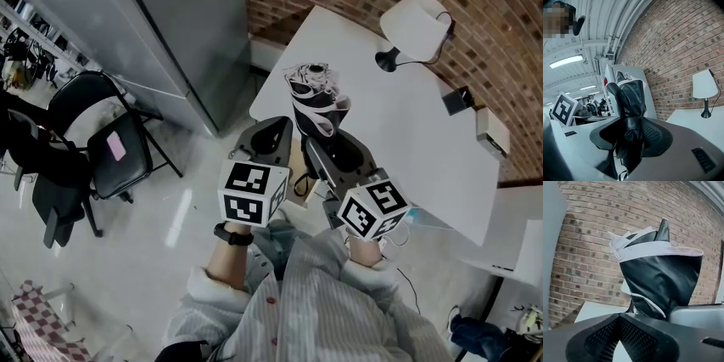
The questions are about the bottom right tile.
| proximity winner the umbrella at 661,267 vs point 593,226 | umbrella at 661,267 |
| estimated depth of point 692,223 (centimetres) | 100.6 |
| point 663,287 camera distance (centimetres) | 10.5 |
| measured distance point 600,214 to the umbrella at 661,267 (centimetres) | 79.5 |
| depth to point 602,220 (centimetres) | 67.9 |
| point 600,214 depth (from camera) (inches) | 26.3 |
